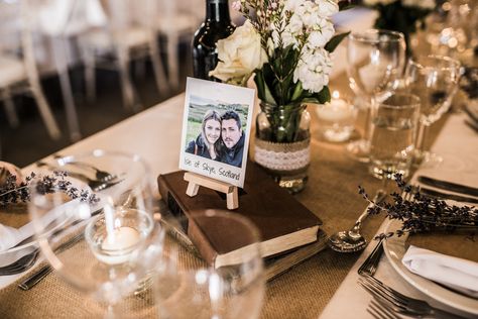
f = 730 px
<question>Under 130 cm from the camera, the silver cutlery seen at <82, 178>?</question>
<answer>yes</answer>
<question>how far away is the wine glass seen at <373, 74> from the camera in this shot
Use cm. Round it.</question>
<answer>103 cm</answer>
<question>How far off is the polaroid photo from whoever took this picture? Use cm. Round it.</question>
<answer>82 cm</answer>
